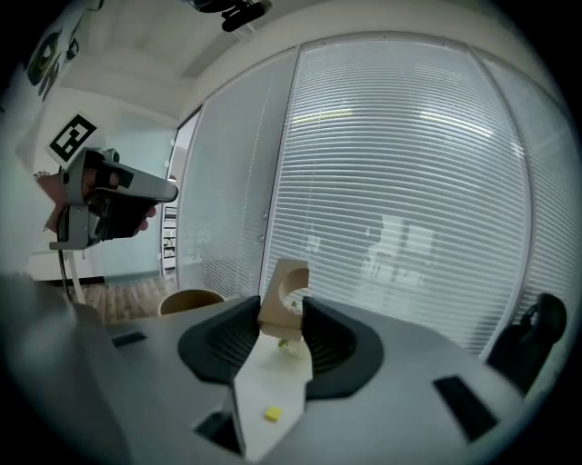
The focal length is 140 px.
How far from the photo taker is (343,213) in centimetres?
44.3

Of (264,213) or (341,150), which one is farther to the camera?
(264,213)

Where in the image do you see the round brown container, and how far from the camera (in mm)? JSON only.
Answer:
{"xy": [191, 299], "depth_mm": 338}

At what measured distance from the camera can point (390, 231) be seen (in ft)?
1.209

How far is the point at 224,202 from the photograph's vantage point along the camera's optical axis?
0.740 meters

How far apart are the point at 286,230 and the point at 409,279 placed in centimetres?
46.7

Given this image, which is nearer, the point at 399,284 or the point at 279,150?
the point at 399,284

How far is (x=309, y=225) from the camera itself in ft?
1.655

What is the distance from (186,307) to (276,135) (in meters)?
0.764

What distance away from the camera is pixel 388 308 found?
35.6 centimetres

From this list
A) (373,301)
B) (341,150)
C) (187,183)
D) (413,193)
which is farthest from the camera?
(187,183)

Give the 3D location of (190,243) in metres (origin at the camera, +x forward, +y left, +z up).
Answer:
(0.959, 0.777, -0.106)

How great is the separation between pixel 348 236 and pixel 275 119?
0.649 m

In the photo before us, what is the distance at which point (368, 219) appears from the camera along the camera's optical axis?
1.318 ft

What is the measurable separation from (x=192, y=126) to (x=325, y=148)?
1970 mm

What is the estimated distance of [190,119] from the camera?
1250 millimetres

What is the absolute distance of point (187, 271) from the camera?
3.288 feet

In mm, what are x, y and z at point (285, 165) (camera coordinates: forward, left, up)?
(552, 10, 276)

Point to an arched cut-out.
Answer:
(284, 297)
